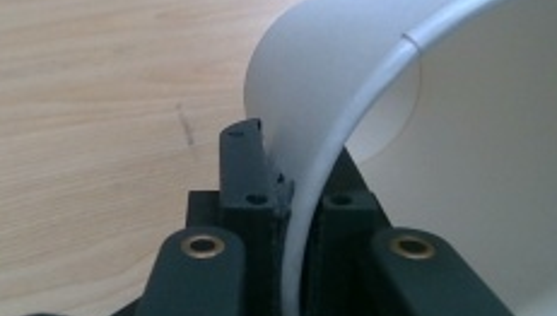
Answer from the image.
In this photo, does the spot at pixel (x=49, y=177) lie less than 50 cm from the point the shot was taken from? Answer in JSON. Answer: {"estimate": true}
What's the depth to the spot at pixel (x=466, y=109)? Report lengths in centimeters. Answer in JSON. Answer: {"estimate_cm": 17.7}
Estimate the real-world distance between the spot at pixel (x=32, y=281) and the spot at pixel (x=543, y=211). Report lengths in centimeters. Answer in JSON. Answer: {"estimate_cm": 19.2}
